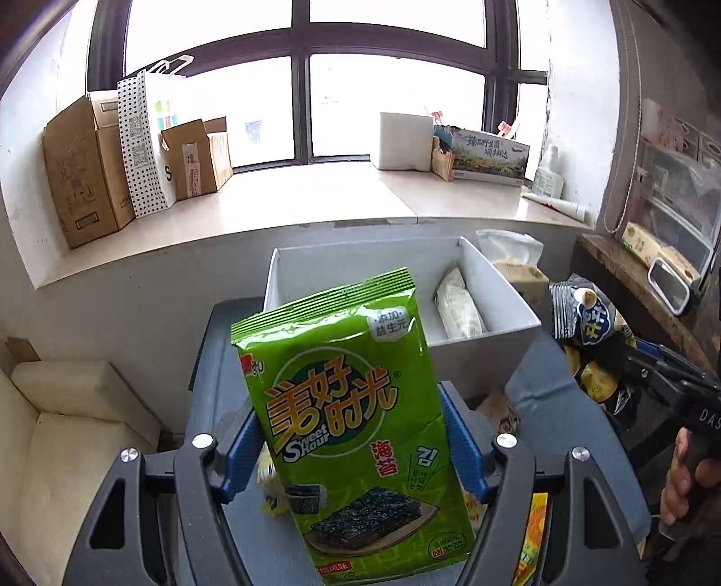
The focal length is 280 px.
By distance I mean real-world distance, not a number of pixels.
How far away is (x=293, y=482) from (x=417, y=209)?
47.5cm

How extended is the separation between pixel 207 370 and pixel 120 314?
31.0 cm

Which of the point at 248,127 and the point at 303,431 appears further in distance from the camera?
the point at 248,127

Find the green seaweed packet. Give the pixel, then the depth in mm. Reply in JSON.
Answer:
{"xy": [347, 405], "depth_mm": 96}

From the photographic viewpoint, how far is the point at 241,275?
45.1cm

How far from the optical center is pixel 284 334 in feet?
0.329

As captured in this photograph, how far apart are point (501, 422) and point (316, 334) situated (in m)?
0.272

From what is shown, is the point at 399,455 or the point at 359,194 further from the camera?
the point at 359,194

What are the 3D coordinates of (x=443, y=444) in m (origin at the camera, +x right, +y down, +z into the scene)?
(0.034, 0.050, 0.094)

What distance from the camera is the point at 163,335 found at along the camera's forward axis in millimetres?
491

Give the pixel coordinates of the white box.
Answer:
[491,333]

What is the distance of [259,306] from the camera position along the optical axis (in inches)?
18.34

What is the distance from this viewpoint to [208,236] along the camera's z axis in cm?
39.6

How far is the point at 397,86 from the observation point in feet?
2.363

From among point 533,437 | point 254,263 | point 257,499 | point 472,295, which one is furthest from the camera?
point 254,263

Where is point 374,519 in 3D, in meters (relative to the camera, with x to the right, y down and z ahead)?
(0.008, 0.083, 0.088)

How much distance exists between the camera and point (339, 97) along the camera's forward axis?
723mm

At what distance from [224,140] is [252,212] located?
448 mm

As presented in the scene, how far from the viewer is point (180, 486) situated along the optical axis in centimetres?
5.2
